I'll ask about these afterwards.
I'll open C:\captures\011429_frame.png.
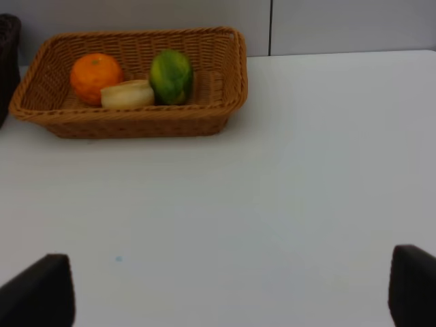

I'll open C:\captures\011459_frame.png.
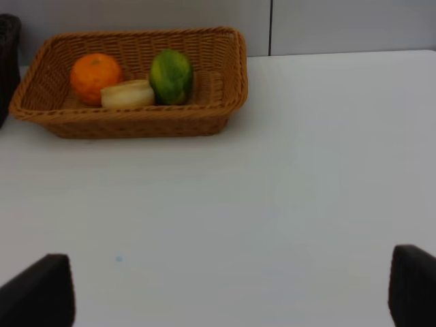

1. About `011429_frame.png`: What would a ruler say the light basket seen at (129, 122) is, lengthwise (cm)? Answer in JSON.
{"answer_cm": 30.1}
